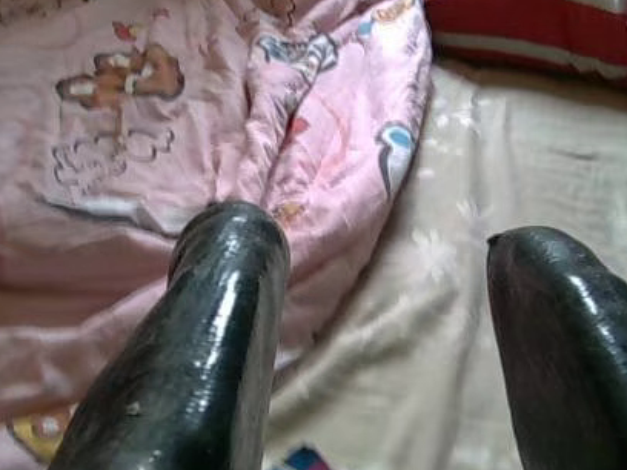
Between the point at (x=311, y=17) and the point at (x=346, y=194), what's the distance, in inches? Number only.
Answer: 22.4
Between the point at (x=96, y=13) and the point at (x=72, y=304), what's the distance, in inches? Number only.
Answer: 29.2
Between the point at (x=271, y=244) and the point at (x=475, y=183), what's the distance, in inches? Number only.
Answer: 25.6
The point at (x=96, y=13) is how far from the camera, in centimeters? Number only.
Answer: 105.5
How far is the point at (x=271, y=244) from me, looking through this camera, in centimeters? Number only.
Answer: 9.0
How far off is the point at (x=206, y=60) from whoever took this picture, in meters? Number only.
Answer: 0.930
